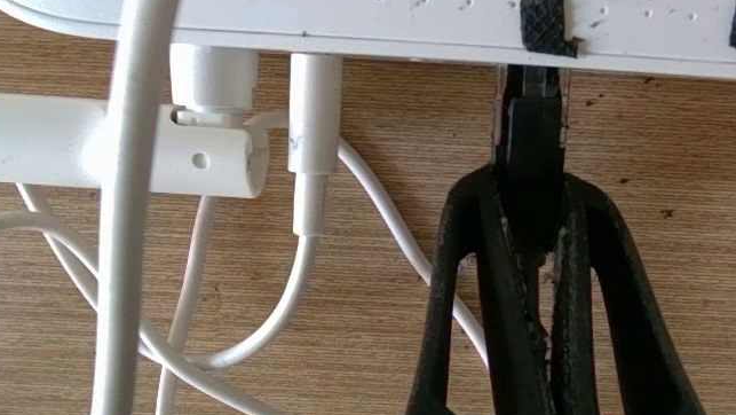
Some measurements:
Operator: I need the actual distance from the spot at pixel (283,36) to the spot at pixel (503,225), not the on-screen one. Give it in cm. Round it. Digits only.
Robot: 4
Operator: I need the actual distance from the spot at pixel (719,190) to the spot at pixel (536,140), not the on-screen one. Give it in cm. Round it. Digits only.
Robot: 5
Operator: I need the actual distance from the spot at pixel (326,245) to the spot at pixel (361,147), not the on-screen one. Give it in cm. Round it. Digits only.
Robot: 2
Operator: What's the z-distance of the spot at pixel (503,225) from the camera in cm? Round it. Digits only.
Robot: 11
